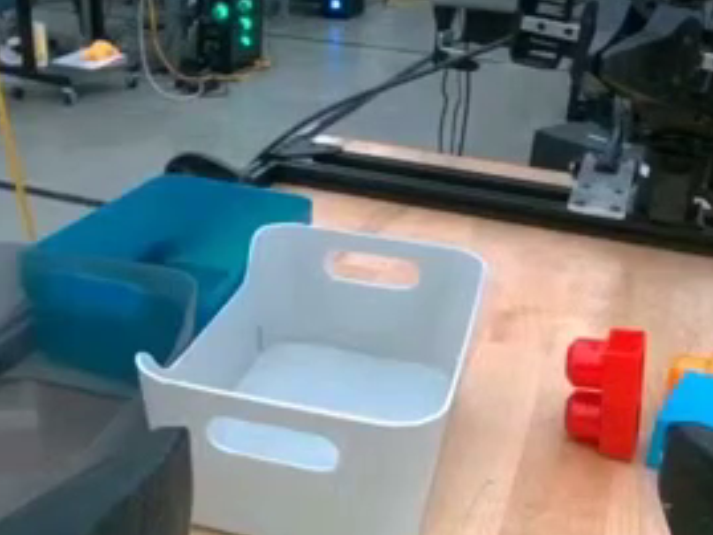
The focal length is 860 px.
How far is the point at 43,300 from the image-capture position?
1.609ft

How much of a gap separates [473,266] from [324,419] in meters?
0.174

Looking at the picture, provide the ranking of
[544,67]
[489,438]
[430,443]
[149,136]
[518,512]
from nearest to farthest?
[430,443] → [518,512] → [489,438] → [544,67] → [149,136]

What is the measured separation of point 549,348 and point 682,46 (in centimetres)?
20.7

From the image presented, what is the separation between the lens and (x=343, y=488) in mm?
357

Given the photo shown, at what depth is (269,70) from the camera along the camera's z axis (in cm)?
501.6

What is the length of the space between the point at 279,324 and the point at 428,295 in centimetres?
9.7

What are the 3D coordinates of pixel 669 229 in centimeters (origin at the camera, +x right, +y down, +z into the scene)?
(27.1, -3.3, 75.1)

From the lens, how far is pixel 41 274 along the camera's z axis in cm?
48.2

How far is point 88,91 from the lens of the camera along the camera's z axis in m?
4.430

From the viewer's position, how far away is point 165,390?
0.359m

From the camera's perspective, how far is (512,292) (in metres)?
0.652

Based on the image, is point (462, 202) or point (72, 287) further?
point (462, 202)

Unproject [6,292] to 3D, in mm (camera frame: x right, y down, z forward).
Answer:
(-200, 15, 486)

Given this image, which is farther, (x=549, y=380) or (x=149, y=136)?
(x=149, y=136)

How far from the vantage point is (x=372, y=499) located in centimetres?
35.8

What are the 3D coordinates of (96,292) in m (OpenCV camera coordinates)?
(-0.144, 0.014, 0.473)

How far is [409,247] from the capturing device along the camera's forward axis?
503 millimetres

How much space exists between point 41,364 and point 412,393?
22.1 cm

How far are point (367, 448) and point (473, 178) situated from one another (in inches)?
21.34

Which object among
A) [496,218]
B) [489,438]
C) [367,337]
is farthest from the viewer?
[496,218]

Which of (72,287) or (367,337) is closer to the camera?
(72,287)

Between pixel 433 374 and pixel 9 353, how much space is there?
252mm
